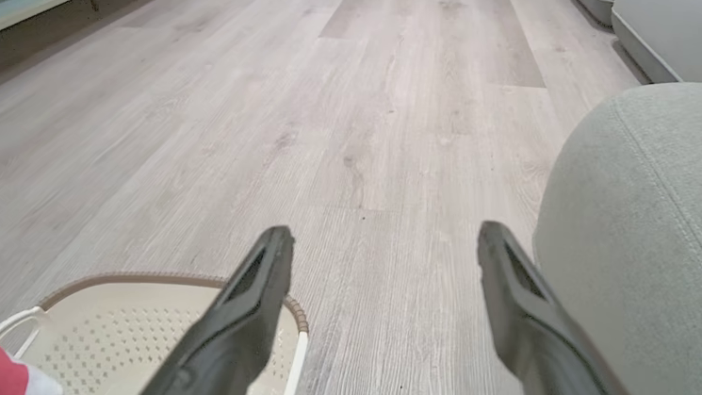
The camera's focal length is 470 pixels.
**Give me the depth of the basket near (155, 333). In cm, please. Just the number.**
58.6

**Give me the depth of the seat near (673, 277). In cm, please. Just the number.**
30.5

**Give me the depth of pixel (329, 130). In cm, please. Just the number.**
111.5

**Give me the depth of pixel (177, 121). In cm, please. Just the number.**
116.8

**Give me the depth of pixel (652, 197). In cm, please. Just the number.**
35.4

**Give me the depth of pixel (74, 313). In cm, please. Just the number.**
54.5

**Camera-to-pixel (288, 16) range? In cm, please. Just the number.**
183.2

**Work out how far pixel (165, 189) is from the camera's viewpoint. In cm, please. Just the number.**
94.9

